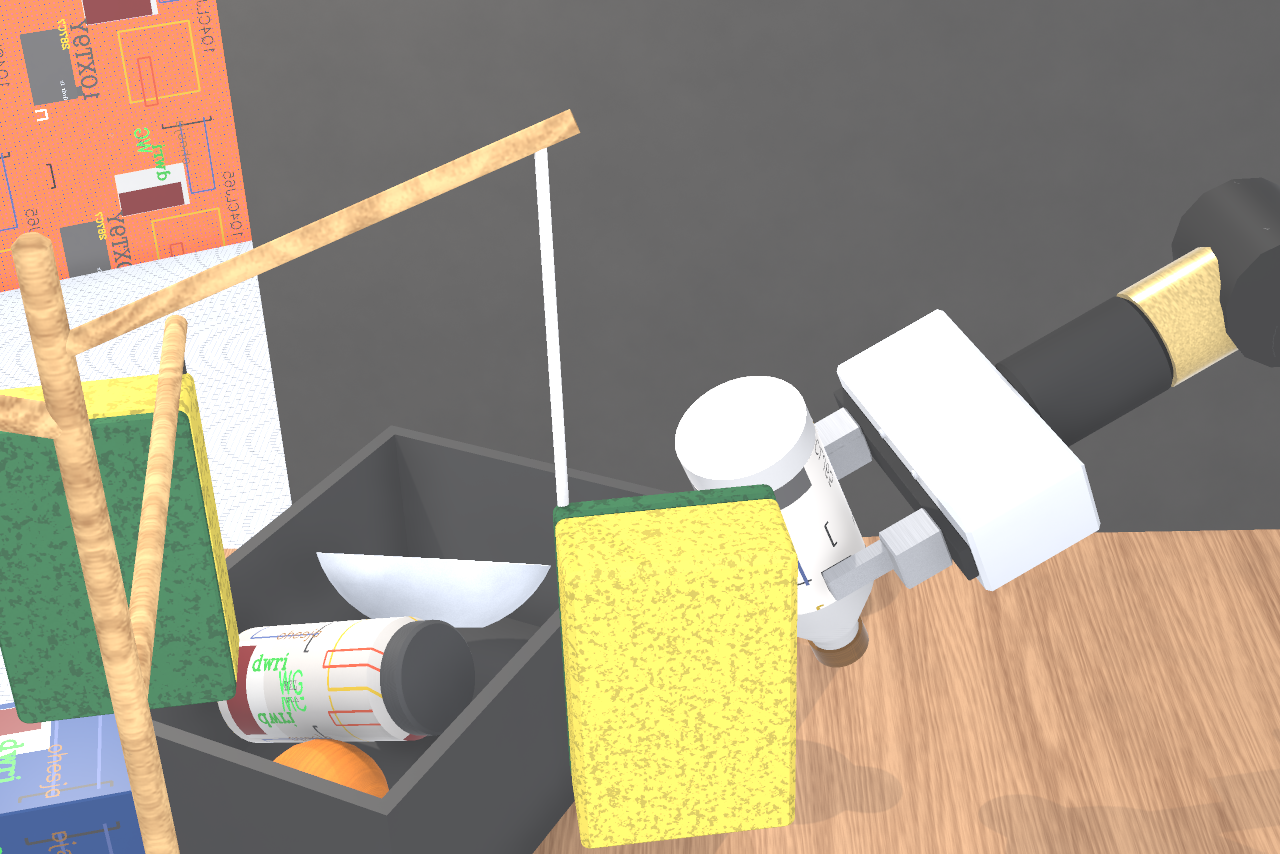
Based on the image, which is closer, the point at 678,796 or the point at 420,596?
the point at 678,796

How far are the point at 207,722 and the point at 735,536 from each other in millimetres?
647

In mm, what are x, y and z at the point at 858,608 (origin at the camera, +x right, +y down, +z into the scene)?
(107, 89, 898)

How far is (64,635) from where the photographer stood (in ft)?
2.02

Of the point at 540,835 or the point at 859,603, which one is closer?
the point at 859,603

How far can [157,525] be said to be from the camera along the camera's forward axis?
51.8 centimetres

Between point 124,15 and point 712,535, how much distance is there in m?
3.20

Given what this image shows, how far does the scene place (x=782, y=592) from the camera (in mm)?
433

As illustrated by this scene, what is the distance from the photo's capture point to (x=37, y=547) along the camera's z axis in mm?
598

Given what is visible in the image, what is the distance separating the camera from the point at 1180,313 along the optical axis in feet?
2.88

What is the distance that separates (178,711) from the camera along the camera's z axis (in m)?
0.98

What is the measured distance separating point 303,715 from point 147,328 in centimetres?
253.1

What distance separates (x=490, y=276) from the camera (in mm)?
1427

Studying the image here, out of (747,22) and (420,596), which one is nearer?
(420,596)

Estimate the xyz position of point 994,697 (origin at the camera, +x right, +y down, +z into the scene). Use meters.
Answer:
(0.208, 0.159, 1.071)

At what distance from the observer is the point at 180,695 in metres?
0.64

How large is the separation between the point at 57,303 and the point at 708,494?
0.16 meters
